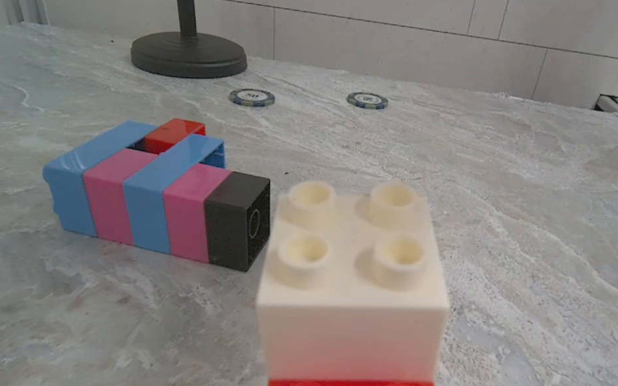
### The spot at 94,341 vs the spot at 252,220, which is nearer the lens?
spot at 94,341

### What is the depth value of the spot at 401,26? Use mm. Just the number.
565

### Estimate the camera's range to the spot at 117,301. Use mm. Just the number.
170

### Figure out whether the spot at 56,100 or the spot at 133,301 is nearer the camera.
spot at 133,301

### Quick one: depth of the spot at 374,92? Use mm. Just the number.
409

